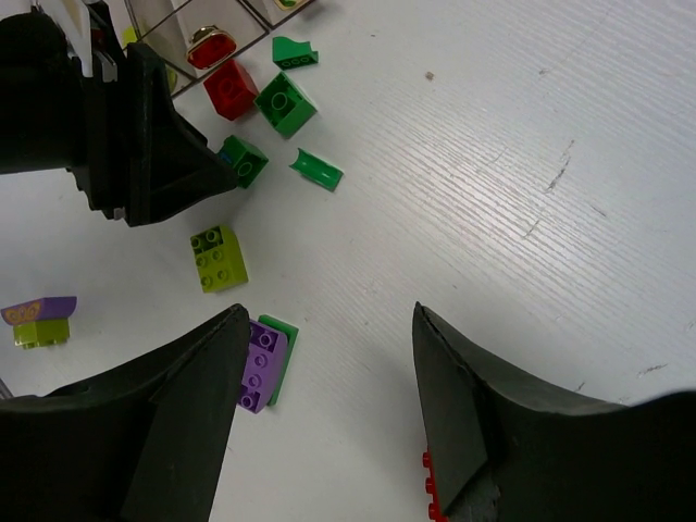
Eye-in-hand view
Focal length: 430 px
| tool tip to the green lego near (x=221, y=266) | 20.6 centimetres |
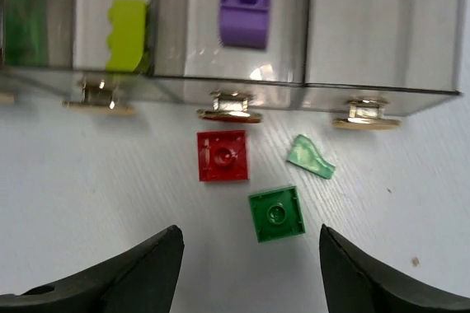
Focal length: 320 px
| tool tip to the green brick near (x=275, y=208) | 6.6 centimetres |
